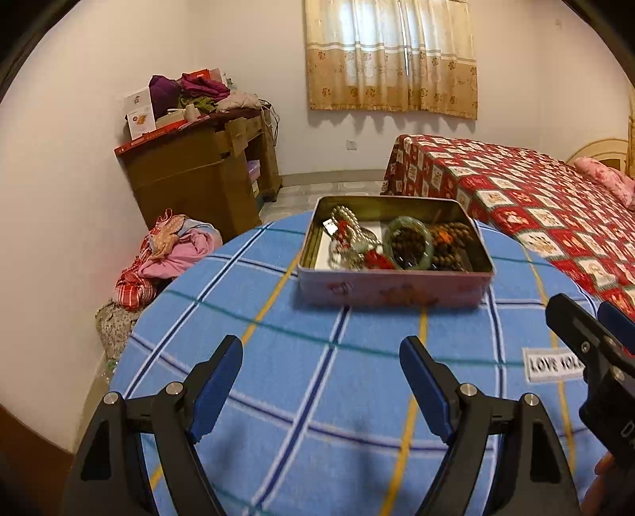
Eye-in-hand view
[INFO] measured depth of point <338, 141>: 75 inches
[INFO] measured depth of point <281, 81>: 60 inches
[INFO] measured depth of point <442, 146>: 34 inches
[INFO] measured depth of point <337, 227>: 13 inches
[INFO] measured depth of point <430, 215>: 12 inches
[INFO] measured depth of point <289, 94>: 63 inches
